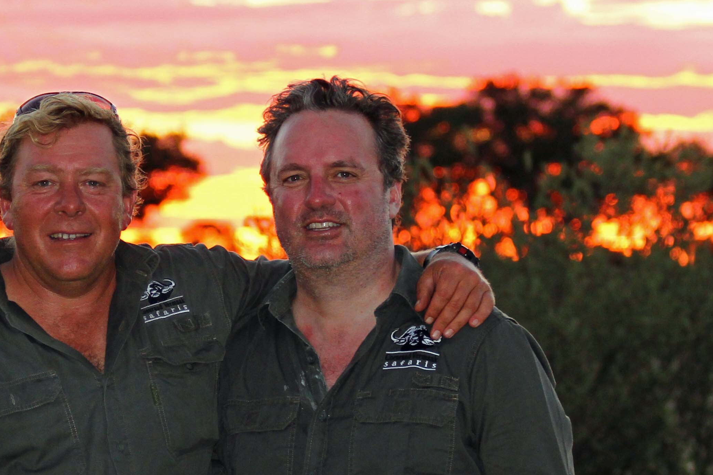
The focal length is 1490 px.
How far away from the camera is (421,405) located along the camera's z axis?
3609 millimetres

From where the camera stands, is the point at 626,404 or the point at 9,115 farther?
the point at 626,404

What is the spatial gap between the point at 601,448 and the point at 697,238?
1.49 metres

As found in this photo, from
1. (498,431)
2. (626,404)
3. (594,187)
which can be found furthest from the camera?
(594,187)

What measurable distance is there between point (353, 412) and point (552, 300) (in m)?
5.39

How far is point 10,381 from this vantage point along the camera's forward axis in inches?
138

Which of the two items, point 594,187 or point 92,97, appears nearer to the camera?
point 92,97

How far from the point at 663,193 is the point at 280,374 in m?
6.04

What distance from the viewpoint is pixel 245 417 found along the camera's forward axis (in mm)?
3701

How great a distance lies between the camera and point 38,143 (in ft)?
12.0

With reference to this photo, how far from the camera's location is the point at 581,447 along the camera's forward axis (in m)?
8.81

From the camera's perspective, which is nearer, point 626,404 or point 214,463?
point 214,463

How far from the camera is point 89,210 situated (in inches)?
141

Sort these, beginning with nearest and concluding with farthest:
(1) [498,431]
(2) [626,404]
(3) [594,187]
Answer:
(1) [498,431] → (2) [626,404] → (3) [594,187]

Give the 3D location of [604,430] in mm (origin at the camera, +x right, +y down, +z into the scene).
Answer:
(1443, 1129, 8767)

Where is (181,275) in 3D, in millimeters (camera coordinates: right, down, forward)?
(-452, 97, 3805)

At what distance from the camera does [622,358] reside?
8.76m

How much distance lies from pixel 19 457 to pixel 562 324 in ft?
17.6

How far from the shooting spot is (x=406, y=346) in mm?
3687

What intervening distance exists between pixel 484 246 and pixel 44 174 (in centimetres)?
570

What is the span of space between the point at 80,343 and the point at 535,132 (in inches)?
1137

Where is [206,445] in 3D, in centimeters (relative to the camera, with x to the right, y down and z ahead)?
(-37, 52, 365)

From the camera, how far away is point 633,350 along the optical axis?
8.75 metres
